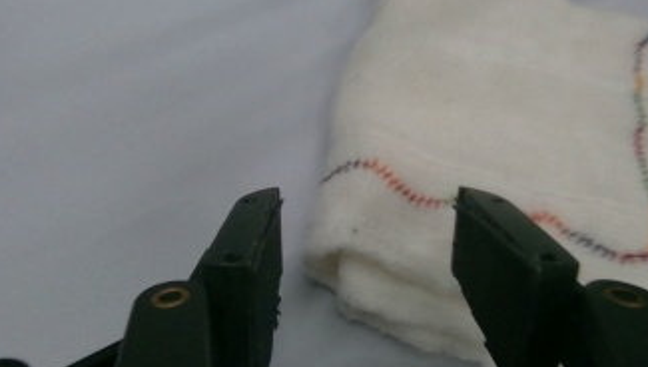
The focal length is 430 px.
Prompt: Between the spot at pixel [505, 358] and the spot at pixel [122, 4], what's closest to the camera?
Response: Between the spot at pixel [122, 4] and the spot at pixel [505, 358], the nearer to the camera turns out to be the spot at pixel [505, 358].

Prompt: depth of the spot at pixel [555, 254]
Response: From the lens, the spot at pixel [555, 254] is about 6.9 centimetres away.

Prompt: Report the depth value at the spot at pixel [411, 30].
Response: The spot at pixel [411, 30] lies at roughly 15.7 centimetres from the camera.

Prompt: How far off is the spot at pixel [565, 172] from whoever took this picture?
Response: Seen from the camera, the spot at pixel [565, 172] lies at a depth of 13.6 centimetres.

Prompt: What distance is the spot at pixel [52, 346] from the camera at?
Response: The spot at pixel [52, 346] appears at a camera distance of 11.7 centimetres.

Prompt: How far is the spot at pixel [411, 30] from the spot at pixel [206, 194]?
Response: The 3D distance between the spot at pixel [411, 30] and the spot at pixel [206, 194] comes to 9.2 centimetres.

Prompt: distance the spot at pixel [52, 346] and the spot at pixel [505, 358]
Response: Going straight from the spot at pixel [52, 346] to the spot at pixel [505, 358] covers 11.6 centimetres.

